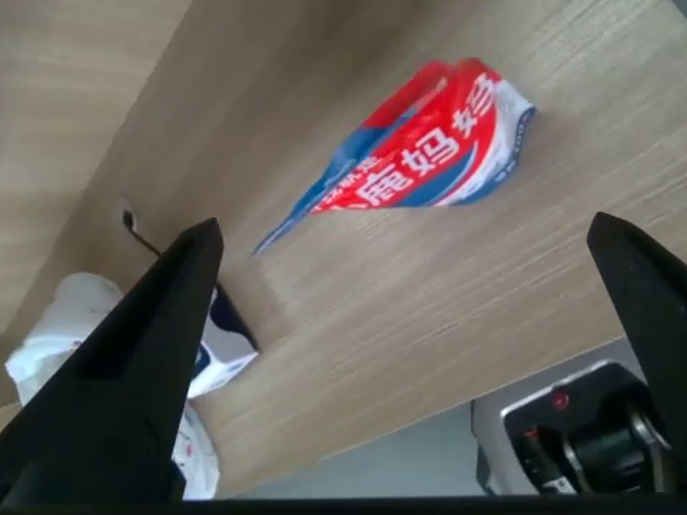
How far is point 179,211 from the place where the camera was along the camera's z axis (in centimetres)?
57.7

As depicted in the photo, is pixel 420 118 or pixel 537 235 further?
pixel 537 235

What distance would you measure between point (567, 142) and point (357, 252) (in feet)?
0.65

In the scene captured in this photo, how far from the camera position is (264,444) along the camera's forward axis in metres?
0.55

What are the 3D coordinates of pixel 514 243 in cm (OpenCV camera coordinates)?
(12.8, -1.1, 34.2)

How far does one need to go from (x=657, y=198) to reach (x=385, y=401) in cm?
28.1

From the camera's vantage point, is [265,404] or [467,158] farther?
[265,404]

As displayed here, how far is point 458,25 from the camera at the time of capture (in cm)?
33.7

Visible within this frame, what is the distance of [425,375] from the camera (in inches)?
15.99

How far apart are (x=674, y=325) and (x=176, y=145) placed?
1.848 feet

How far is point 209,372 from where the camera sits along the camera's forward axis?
498 mm

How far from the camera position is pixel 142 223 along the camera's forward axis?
2.073ft

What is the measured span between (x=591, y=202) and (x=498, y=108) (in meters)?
0.11

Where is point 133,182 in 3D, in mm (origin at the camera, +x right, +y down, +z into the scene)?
(-277, -100, 628)

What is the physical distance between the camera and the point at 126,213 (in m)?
0.65

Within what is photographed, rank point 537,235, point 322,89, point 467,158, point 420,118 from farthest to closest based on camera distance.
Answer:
point 322,89
point 537,235
point 467,158
point 420,118

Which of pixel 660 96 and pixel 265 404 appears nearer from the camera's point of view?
pixel 660 96

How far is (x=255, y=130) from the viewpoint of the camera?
480 mm

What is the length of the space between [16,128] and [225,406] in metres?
0.39

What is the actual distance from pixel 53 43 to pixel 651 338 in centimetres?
51.5

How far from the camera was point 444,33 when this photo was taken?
343 mm

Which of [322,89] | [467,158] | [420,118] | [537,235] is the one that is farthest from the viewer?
[322,89]

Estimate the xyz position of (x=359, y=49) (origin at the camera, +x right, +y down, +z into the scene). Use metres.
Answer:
(0.014, -0.176, 0.390)
